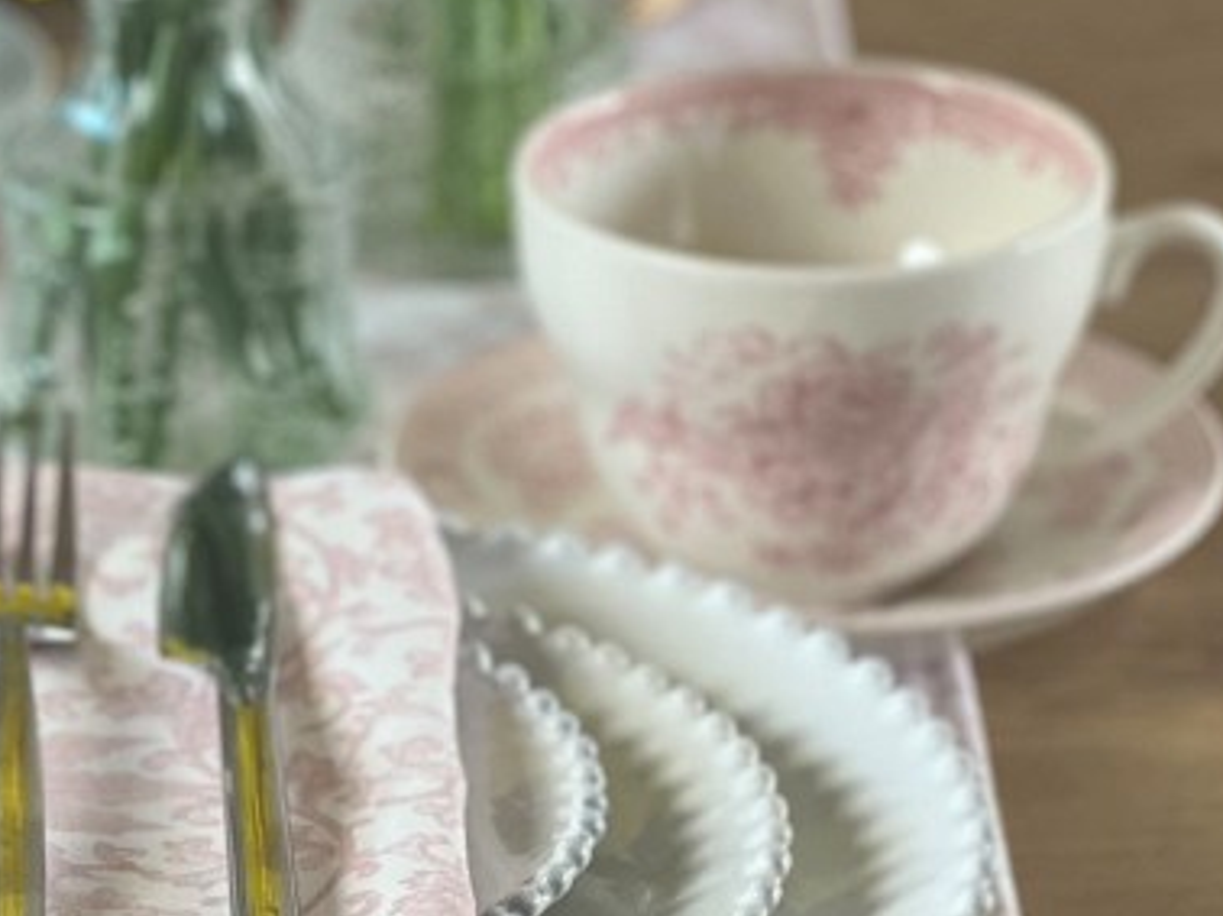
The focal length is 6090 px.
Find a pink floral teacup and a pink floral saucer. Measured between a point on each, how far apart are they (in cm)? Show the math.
Pink floral teacup: pixel (842, 305), depth ≈ 129.0 cm
Pink floral saucer: pixel (981, 597), depth ≈ 134.4 cm
Offset in the image plane ≈ 7.0 cm
Depth offset = 134.4 − 129.0 = 5.4 cm
Distance = √(offset in the image plane² + depth offset²) = √(7.0² + 5.4²) = 8.8 cm
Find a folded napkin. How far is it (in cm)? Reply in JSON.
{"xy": [111, 794], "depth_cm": 116.4}
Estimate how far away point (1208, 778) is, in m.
1.29
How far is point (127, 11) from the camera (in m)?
1.37
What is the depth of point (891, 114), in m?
1.39
